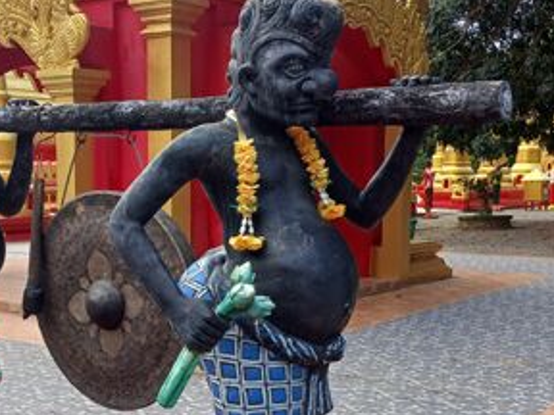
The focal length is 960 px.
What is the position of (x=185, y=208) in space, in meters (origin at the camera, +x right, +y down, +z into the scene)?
(-0.76, 0.01, 7.91)

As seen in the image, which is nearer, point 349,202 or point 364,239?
point 349,202

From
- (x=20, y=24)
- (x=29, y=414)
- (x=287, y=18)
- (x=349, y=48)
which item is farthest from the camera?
(x=349, y=48)

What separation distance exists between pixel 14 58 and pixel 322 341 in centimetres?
861

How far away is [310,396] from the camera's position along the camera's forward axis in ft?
8.06

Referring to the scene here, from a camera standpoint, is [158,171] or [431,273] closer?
[158,171]

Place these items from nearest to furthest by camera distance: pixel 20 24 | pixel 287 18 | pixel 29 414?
pixel 287 18 → pixel 29 414 → pixel 20 24

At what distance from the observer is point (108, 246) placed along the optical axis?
3.07 metres

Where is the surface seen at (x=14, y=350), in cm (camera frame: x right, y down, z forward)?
(-202, 110, 716)

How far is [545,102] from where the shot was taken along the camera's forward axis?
55.0 feet

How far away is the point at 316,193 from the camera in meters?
2.51

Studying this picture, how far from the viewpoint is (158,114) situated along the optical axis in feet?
9.29

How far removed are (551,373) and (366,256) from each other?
4.22 meters

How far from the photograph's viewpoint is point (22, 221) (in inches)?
607

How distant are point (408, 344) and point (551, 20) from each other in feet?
34.3

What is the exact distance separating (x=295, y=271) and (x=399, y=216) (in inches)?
329

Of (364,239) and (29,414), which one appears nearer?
(29,414)

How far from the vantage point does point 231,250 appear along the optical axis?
7.93ft

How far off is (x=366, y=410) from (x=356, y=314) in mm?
3436

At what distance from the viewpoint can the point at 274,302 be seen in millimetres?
2333

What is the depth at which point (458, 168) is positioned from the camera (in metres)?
29.0

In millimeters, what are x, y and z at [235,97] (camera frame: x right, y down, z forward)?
(-107, -278, 2458)

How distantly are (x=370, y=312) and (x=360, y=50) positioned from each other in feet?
8.90
